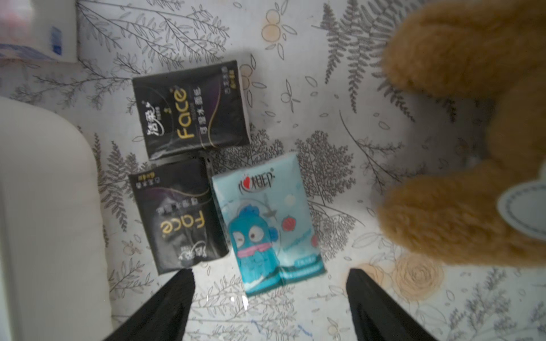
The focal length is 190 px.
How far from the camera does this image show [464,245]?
10.0cm

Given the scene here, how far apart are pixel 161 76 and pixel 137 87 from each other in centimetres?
1.6

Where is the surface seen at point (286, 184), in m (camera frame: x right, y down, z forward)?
(0.009, 0.008, 0.114)

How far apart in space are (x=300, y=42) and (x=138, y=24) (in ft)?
0.363

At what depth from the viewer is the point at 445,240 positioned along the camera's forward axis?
106 millimetres

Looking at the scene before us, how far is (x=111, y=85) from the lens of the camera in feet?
0.436

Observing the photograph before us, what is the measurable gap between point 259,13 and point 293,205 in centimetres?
12.2

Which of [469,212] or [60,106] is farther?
[60,106]

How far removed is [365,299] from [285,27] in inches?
6.04

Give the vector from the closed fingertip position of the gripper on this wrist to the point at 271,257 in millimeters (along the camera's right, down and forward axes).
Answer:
(0, 0, 23)

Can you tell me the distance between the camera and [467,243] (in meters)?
0.099

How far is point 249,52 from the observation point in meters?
0.132

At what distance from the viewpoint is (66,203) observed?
0.345 ft

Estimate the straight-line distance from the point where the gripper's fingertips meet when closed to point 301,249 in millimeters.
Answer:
30

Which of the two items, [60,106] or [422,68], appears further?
[60,106]

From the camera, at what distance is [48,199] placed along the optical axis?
95 mm

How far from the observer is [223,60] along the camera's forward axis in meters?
0.132

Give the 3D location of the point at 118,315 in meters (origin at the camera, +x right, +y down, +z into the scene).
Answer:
(-0.116, 0.103, 0.145)

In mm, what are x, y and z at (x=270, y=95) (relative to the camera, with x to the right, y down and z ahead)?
(0, -49, 134)

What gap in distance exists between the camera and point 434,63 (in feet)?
0.350

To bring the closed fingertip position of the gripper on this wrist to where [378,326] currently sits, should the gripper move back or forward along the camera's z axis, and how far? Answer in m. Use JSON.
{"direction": "back", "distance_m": 0.024}

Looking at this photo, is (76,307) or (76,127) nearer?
(76,307)

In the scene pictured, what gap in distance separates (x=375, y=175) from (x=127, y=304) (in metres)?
0.207

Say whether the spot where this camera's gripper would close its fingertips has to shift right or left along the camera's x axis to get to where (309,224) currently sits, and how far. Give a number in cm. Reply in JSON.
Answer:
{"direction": "right", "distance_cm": 2.4}

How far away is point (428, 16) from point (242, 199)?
0.143 m
